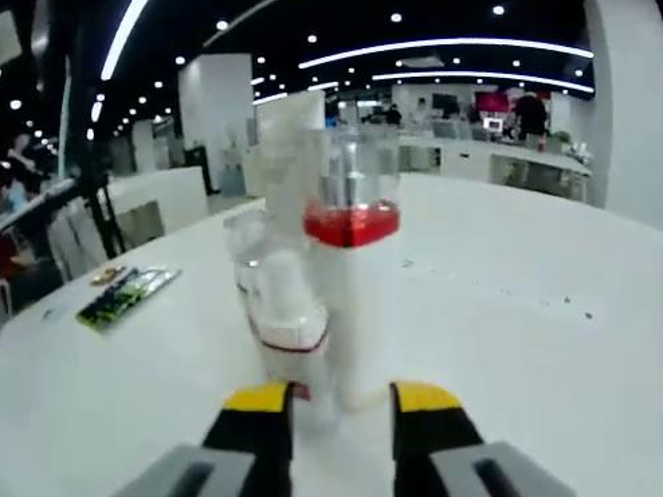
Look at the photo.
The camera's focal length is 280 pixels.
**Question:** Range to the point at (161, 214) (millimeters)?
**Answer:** 1682 millimeters

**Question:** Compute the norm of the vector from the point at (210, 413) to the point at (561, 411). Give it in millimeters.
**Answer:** 247 millimeters

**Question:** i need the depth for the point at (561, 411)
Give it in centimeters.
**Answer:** 11.8 centimeters

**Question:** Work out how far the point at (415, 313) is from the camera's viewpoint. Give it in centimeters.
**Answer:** 24.5 centimeters

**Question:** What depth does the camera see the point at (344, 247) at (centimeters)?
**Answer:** 11.2 centimeters

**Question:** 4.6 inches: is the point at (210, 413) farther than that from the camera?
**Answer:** yep

